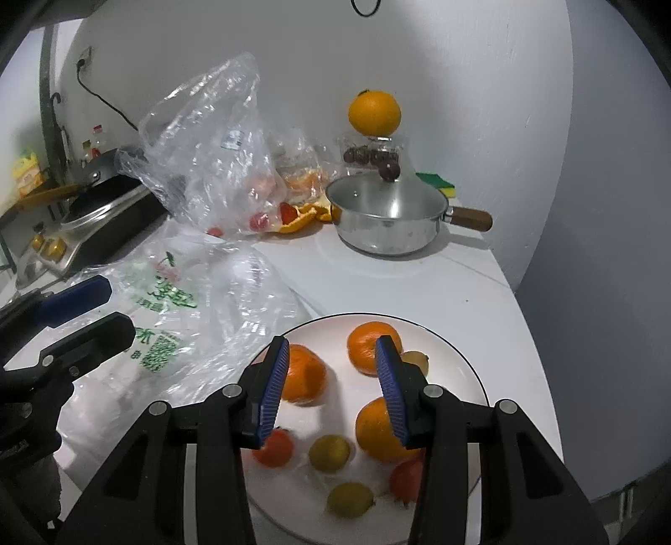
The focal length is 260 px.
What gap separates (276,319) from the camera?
0.643 ft

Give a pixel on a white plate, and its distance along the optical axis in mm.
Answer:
(458, 359), 170 mm

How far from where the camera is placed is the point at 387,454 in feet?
0.396

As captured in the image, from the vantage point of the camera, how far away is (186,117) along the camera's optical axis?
0.269 m

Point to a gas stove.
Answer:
(101,217)

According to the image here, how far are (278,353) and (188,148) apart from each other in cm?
33.7

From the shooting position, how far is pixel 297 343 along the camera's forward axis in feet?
0.631

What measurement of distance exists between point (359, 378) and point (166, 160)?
1.220 feet

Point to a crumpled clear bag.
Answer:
(209, 155)

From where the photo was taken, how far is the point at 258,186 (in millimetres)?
337

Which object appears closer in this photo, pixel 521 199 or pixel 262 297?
pixel 262 297

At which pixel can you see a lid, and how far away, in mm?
(386, 198), 352 mm

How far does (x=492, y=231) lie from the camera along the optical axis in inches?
23.32

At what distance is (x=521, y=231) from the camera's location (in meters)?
0.571

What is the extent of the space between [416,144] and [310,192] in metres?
0.289

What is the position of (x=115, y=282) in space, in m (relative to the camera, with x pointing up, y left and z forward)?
(-0.012, 0.303, 0.268)

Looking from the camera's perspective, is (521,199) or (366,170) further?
(521,199)

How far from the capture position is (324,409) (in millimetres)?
170

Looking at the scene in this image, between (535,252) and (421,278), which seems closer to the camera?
(421,278)

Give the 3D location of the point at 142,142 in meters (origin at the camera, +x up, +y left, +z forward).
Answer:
(0.185, 0.265, 0.255)

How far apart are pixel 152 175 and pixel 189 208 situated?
0.535ft

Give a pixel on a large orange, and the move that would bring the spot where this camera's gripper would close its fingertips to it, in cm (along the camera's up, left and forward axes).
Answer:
(375, 112), offset (30.9, -7.3, 24.2)
